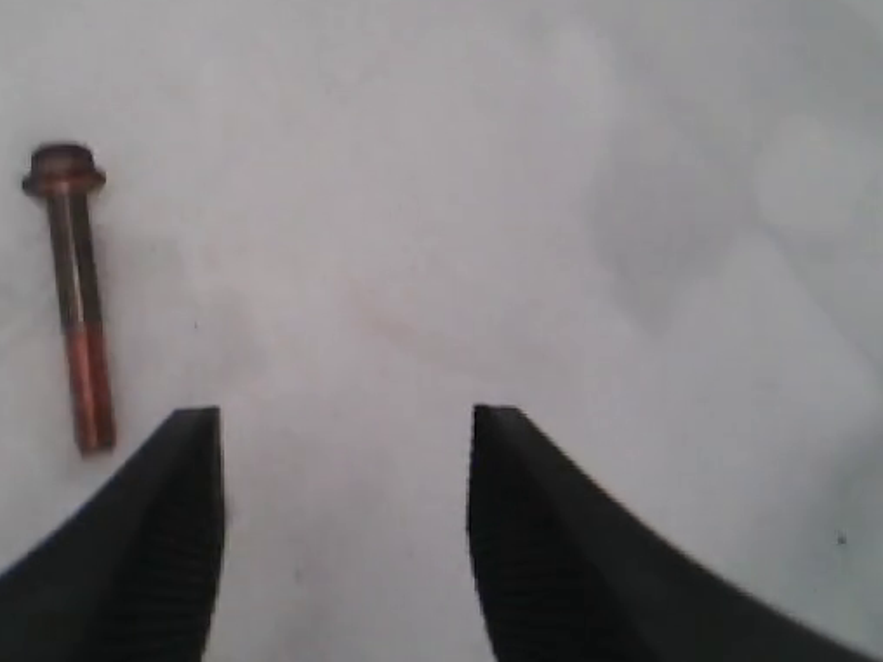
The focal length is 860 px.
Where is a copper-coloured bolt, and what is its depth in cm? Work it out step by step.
Location: (75, 289)
Edges: (62, 143), (75, 441)
Size in the image = √((75 − 62)² + (441 − 143)²) = 298 px
True size ≈ 6.5 cm
Distance from the camera = focal length × true size / size in the image = 860 × 6.5 / 298 = 18.8 cm
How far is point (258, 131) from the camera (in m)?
0.225
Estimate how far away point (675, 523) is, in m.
0.248
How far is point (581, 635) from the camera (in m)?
0.074
